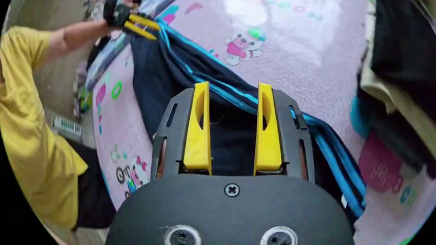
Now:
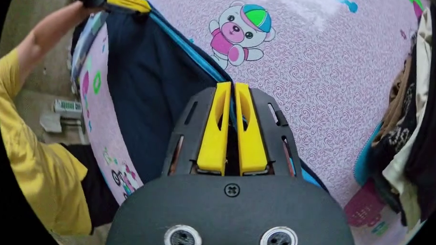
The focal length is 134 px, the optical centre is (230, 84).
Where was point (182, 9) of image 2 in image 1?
[203, 33]
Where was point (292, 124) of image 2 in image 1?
[288, 92]
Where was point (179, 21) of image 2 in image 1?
[201, 41]
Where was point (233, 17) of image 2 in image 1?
[240, 35]
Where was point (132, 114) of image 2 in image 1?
[156, 106]
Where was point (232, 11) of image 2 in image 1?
[239, 32]
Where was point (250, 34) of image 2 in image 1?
[252, 44]
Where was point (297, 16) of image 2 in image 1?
[281, 30]
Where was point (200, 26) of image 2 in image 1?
[217, 42]
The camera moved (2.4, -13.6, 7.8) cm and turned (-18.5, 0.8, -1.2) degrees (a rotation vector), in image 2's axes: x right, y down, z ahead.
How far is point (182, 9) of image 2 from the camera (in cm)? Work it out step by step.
Same point in image 1: (203, 33)
Lens distortion: too large to triangulate
Depth ≈ 31.2 cm
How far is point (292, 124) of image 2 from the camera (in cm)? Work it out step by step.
Same point in image 1: (288, 92)
Lens distortion: too large to triangulate
Depth ≈ 20.0 cm
